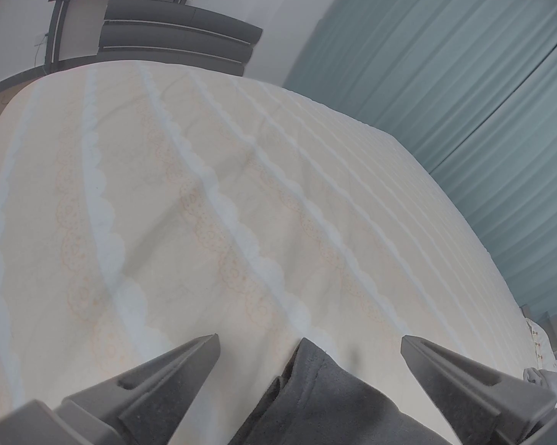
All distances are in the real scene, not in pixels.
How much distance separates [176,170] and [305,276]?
0.127 m

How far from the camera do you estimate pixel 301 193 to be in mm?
199

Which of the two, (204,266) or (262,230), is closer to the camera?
(204,266)

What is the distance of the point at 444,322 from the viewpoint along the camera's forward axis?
0.570 feet

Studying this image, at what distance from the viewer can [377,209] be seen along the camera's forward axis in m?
0.261

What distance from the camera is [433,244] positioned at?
0.969 ft

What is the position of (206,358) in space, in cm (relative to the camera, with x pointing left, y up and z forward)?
(3.4, -5.8, 7.5)

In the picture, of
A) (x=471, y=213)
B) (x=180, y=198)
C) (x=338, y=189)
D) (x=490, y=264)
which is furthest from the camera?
(x=471, y=213)

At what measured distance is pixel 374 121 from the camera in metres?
1.332

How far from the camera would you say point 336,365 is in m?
0.095

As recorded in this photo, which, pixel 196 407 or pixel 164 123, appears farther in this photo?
pixel 164 123

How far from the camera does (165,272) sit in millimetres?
101

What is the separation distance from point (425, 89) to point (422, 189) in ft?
3.550

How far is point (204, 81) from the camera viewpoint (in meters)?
0.286

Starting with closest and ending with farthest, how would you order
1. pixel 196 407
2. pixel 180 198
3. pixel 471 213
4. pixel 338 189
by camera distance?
1. pixel 196 407
2. pixel 180 198
3. pixel 338 189
4. pixel 471 213

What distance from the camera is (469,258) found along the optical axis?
39.1 cm

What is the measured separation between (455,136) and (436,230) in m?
1.150

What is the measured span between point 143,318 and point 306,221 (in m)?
0.140

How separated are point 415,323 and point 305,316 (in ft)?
0.425

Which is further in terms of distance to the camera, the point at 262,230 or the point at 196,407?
the point at 262,230

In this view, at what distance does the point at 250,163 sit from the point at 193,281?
0.424 feet

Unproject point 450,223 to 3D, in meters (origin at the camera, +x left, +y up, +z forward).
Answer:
(-0.538, 0.011, 0.487)

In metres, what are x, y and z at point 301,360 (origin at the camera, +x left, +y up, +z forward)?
(-0.011, -0.075, 0.092)
